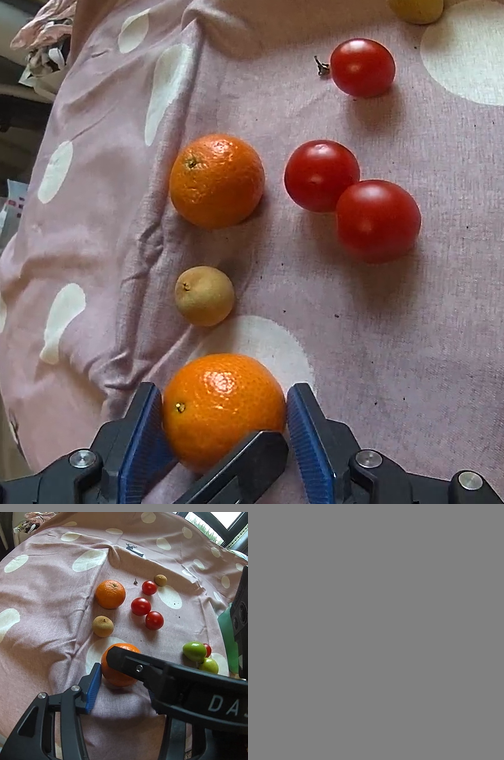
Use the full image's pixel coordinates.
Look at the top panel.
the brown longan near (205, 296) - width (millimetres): 24
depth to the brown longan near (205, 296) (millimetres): 140
